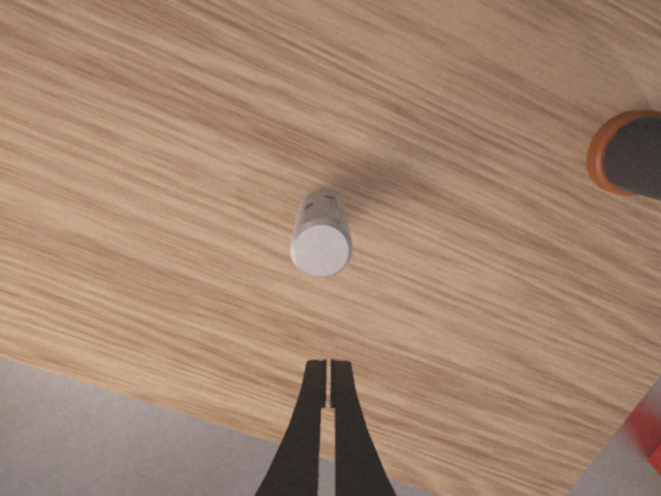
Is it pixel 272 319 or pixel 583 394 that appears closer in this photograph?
pixel 272 319

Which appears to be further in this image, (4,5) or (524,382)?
(524,382)

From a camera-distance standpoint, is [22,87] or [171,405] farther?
[171,405]

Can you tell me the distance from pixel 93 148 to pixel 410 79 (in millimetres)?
344

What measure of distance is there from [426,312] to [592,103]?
292 mm

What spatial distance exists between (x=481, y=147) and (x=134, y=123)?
372 millimetres

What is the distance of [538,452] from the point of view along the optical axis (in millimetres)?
592

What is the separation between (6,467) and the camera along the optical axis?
1.55 meters

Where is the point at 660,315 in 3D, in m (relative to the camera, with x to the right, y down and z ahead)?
(0.417, 0.085, 0.525)

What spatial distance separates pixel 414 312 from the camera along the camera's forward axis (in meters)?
0.52

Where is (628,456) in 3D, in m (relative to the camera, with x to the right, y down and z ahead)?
(1.142, 0.798, 1.592)

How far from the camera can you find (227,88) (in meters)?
0.43

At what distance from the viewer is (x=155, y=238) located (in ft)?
1.57

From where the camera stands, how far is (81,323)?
0.51 metres

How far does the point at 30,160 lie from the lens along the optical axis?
1.469ft

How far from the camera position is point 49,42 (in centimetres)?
41.2

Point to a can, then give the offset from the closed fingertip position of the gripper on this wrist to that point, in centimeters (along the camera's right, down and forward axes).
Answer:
[321,236], offset (-0.7, -4.2, 22.8)

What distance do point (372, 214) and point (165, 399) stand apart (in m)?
0.36
